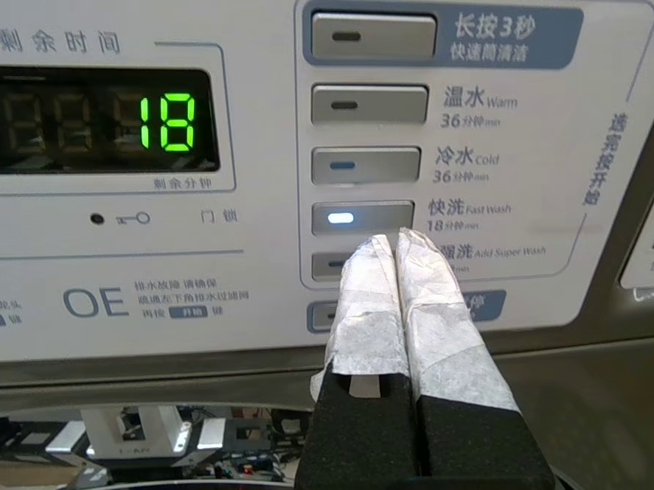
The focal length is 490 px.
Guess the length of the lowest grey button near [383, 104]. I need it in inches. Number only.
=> 1.2
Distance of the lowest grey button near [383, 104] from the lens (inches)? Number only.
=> 4.9
